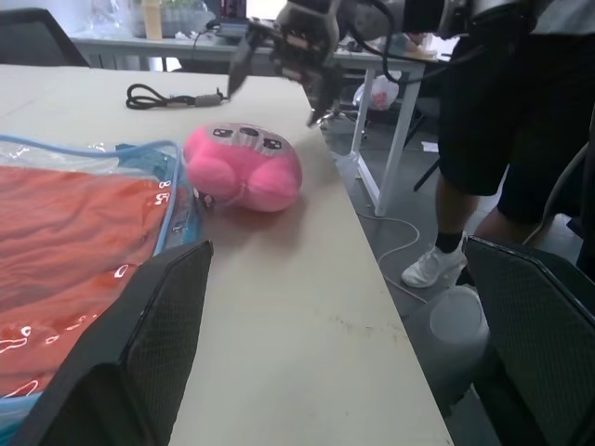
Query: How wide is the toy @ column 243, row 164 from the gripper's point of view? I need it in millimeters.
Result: ~86 millimeters.
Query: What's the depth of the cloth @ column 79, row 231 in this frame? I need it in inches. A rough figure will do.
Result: ~9 inches.
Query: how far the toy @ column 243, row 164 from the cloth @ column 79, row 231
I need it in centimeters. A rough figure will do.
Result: ~11 centimeters.
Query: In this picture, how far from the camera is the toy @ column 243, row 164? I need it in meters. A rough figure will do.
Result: ~0.26 meters.
